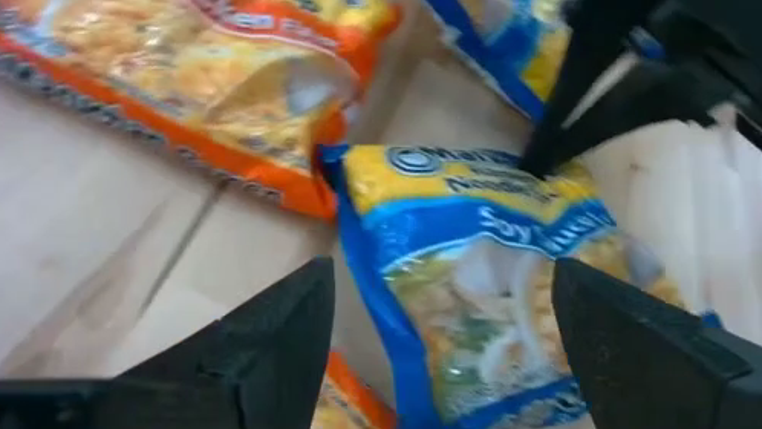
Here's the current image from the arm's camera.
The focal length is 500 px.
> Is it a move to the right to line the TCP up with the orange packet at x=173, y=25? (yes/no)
no
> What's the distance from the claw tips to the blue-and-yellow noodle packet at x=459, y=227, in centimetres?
5.2 centimetres
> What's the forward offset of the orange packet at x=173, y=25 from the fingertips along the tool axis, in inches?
2.8 inches
